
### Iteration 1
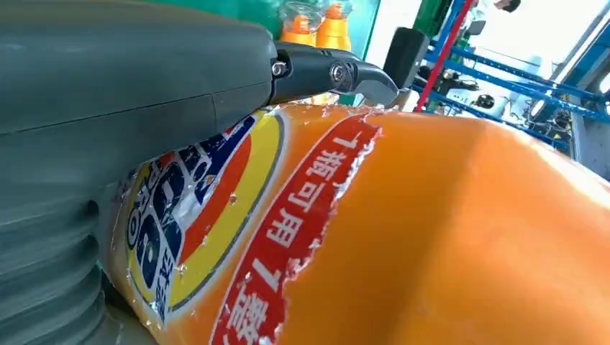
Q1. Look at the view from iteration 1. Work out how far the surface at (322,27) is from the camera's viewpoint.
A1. 46.0cm


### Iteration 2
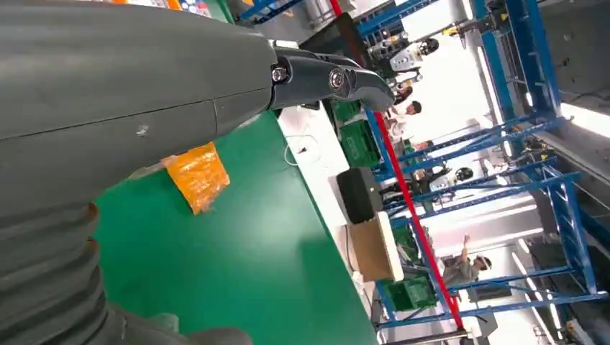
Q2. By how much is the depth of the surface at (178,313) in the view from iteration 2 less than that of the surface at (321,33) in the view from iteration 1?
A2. 9.2cm

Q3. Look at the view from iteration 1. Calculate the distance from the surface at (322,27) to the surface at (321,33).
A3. 0.8cm


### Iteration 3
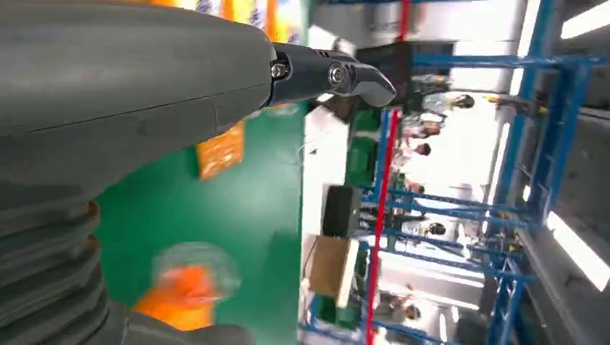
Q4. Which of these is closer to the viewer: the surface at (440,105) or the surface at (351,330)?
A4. the surface at (351,330)

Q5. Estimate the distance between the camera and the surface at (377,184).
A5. 220.1cm

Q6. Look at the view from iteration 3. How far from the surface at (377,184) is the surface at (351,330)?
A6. 132.3cm

